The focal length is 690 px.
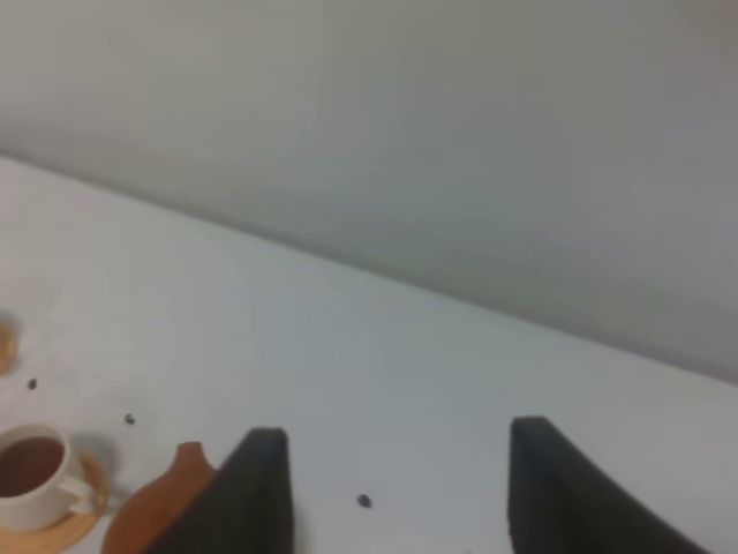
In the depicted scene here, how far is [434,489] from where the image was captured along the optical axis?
455 millimetres

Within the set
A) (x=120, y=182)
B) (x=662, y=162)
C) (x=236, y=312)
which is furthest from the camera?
(x=120, y=182)

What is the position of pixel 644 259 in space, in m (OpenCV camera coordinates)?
(0.210, -0.016, 0.532)

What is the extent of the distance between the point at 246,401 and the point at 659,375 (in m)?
0.314

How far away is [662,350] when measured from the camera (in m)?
0.580

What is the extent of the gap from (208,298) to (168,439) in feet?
0.454

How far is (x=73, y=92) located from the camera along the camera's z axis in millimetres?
635

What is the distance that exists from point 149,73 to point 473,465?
1.350ft

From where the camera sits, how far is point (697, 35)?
418 mm

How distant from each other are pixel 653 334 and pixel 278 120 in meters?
0.353

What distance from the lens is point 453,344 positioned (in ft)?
1.809

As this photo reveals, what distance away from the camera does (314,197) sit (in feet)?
2.002

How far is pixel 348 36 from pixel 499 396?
0.928 ft

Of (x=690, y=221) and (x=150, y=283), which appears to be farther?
(x=150, y=283)

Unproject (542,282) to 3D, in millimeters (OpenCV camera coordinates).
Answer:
(146, 1, 580)

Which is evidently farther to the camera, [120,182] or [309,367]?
[120,182]

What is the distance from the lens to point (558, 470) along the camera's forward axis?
0.314 feet

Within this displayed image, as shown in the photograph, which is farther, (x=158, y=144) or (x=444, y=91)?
(x=158, y=144)

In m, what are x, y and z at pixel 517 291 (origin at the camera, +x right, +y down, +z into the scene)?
(0.128, 0.009, 0.595)

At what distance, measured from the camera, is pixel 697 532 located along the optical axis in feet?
1.449

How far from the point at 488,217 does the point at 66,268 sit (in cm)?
35.7

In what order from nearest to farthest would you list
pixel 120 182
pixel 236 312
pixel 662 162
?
pixel 662 162 → pixel 236 312 → pixel 120 182

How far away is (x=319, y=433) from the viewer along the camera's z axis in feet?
1.585
